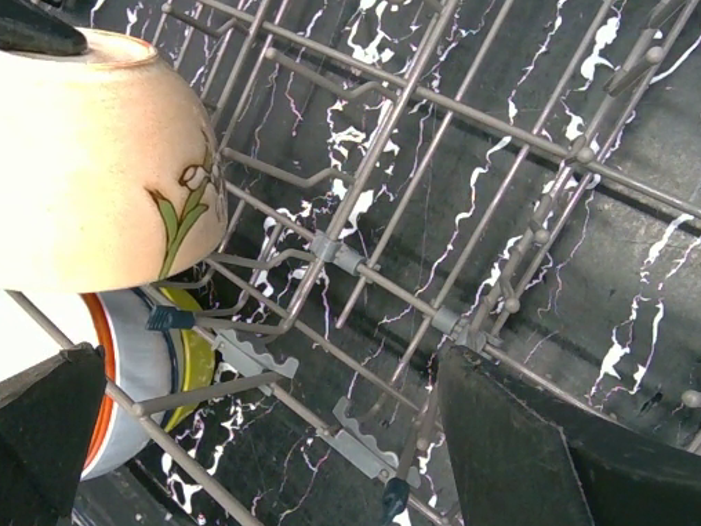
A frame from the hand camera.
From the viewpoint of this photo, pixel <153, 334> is 30.5 cm away.
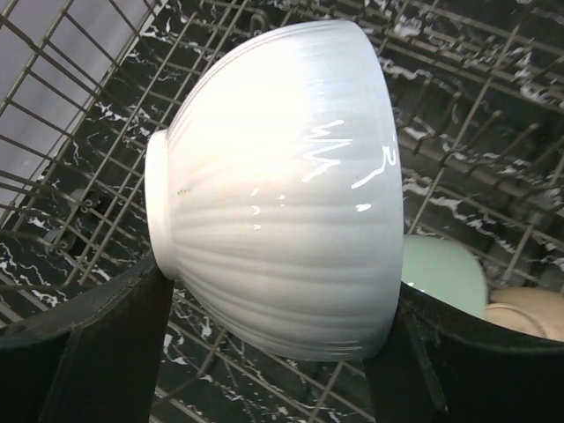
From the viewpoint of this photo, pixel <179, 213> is 10.3 cm away.
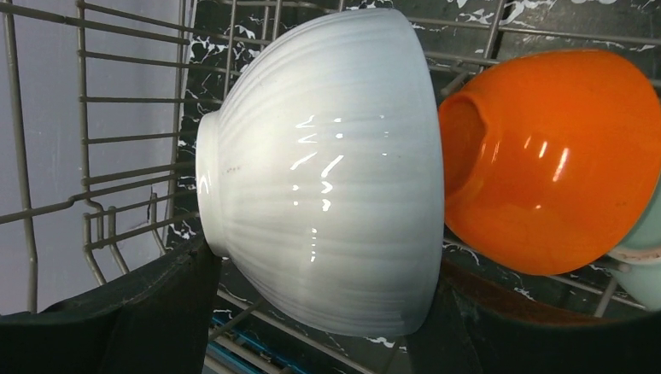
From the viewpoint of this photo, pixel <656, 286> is 15.6 cm away.
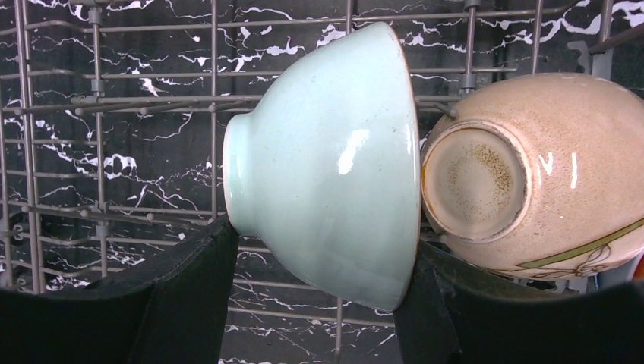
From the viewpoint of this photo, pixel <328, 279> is 11.1 cm away.
